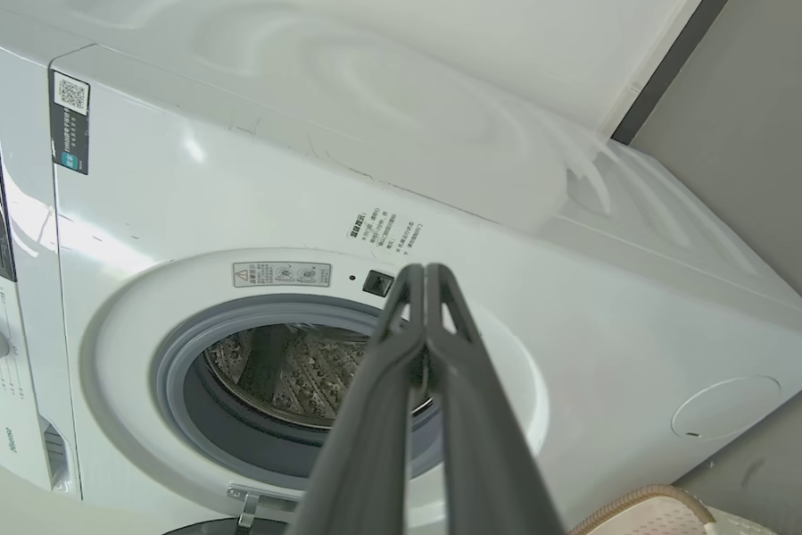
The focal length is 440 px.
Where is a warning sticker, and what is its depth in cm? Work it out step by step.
Position in the image: (254, 273)
Edge pixels: (233, 274), (330, 274)
Size in the image = 330 - 233 = 97 px
Actual size ≈ 8.2 cm
Distance from the camera = focal length · actual size / size in the image = 440 · 8.2 / 97 = 37.2 cm
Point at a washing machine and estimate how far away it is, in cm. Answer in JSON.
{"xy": [194, 155], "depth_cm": 28.9}
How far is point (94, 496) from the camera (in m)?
0.561
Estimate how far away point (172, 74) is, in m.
0.303
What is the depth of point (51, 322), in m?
0.380
